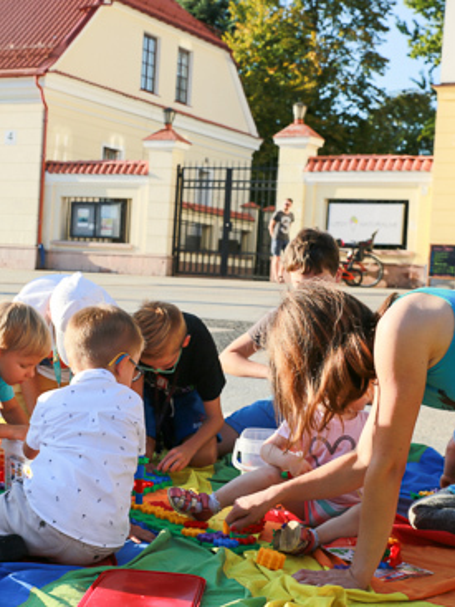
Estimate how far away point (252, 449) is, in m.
3.848
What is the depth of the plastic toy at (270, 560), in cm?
303.3
